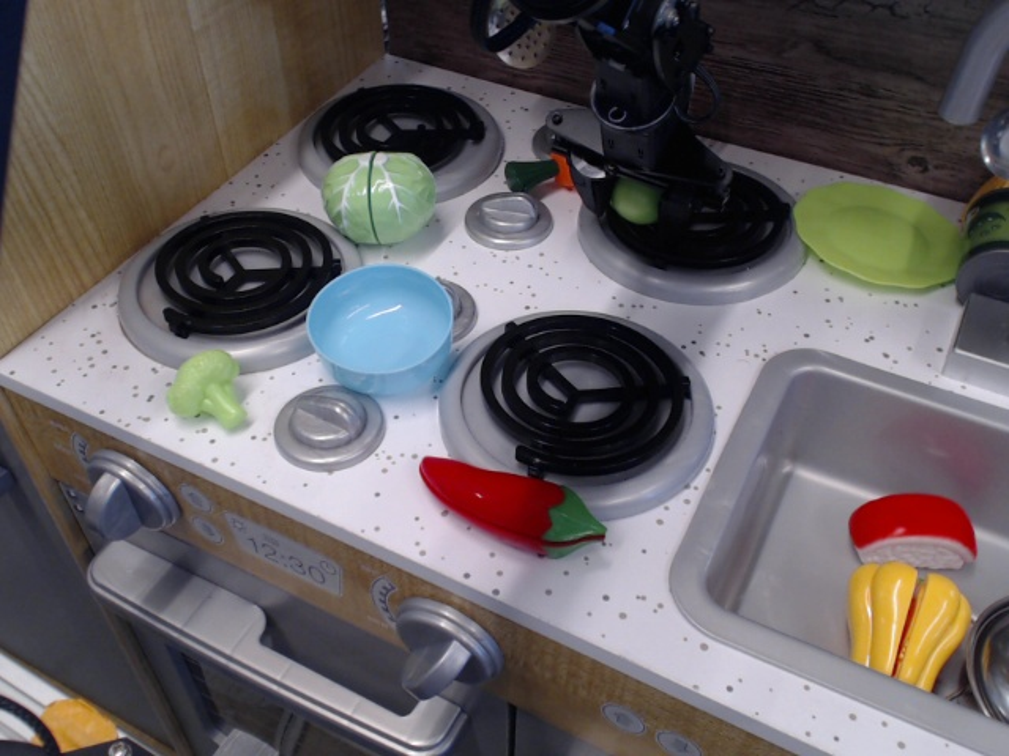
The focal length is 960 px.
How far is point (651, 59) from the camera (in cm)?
41.5
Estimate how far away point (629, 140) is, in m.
0.472
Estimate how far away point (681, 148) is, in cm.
48.8
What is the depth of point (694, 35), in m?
0.416
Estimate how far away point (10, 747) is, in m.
0.260
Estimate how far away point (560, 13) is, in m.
0.328
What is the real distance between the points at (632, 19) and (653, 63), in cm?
5.1
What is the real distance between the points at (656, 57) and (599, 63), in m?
0.037
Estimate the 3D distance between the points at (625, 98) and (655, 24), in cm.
6.0
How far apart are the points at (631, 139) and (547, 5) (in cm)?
14.9
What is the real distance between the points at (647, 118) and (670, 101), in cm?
1.4
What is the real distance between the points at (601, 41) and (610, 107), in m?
0.035
